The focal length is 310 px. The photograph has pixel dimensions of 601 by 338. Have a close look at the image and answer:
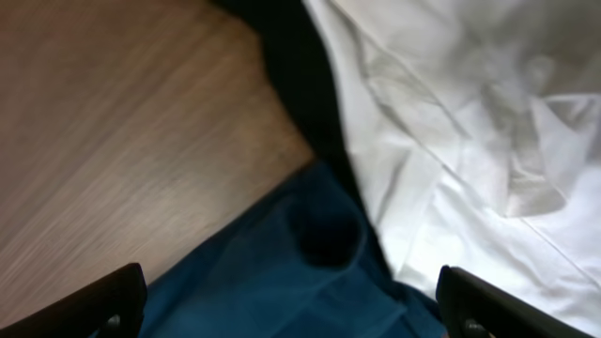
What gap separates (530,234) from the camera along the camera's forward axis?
0.534ft

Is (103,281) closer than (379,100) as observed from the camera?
Yes

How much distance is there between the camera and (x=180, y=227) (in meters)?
0.211

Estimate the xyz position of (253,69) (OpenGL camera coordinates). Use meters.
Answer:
(-0.026, 0.057, -0.175)

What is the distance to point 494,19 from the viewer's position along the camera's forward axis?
0.434ft

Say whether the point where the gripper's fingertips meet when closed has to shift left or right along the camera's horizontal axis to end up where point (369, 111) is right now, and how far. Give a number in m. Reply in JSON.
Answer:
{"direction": "right", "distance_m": 0.036}

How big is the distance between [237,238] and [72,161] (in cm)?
12.9

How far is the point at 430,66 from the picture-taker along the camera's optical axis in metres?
0.141

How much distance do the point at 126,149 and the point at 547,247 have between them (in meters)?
0.259

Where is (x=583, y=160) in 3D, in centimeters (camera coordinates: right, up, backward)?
(13.4, 0.4, -14.1)

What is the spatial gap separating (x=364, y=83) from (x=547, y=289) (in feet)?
0.519

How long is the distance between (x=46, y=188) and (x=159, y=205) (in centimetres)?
9.1

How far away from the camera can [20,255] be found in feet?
0.800

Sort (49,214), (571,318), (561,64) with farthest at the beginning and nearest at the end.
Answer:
(49,214)
(571,318)
(561,64)

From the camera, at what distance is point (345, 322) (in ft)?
0.673

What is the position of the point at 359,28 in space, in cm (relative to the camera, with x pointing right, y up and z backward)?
(2.8, 6.4, -13.8)

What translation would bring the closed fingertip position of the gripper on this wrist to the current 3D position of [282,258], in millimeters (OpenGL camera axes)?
(-10, -24, -104)

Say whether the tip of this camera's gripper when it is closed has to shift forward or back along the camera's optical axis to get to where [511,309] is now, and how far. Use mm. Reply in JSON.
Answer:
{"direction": "back", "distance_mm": 29}

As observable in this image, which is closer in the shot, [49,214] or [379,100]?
[379,100]

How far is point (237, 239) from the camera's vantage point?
205 mm

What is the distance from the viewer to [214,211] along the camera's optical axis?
0.204m

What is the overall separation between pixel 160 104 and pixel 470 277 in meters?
0.185

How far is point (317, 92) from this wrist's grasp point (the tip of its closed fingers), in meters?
0.095

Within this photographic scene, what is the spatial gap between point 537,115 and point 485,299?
10.6cm

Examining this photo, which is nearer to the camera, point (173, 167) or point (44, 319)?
point (44, 319)

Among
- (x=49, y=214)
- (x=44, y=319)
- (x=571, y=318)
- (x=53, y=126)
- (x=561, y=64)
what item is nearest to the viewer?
(x=44, y=319)

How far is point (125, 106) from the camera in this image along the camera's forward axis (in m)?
0.195
